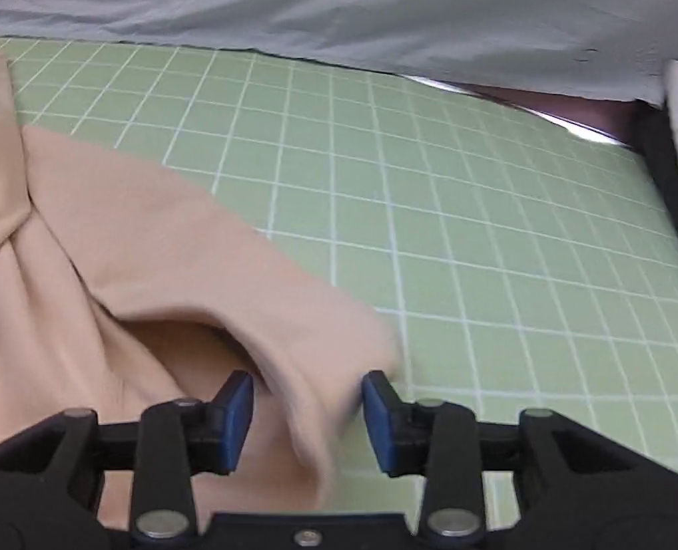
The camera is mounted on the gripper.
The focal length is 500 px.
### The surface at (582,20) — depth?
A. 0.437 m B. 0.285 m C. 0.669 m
A

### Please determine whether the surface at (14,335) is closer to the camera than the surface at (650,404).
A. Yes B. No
A

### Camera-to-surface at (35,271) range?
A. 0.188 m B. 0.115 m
A

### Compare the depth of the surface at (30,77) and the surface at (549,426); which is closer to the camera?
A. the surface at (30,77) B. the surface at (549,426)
B

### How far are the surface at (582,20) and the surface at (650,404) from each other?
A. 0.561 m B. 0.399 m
B

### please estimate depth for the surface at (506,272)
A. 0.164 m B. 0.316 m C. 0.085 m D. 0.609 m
B

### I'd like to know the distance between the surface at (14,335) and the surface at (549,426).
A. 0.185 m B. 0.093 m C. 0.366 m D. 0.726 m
A

